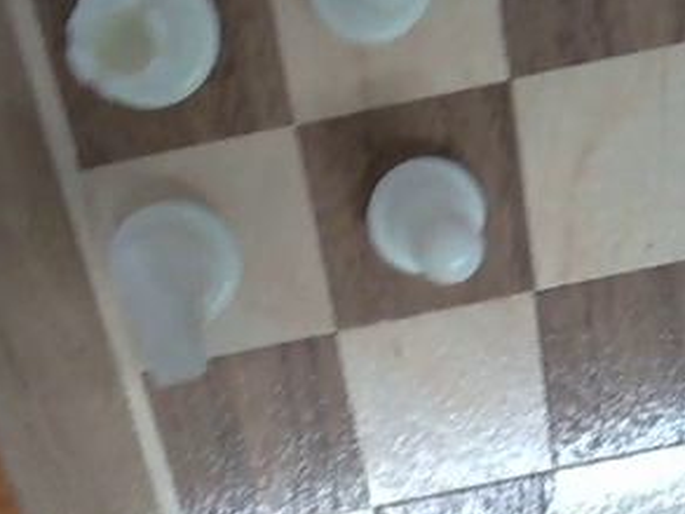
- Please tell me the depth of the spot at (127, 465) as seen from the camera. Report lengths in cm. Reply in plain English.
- The spot at (127, 465) lies at roughly 13.8cm from the camera.
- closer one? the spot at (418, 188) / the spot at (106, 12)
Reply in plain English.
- The spot at (418, 188) and the spot at (106, 12) differ in depth, and the closer of them is the spot at (106, 12).
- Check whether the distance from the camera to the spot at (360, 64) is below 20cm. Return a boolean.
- True
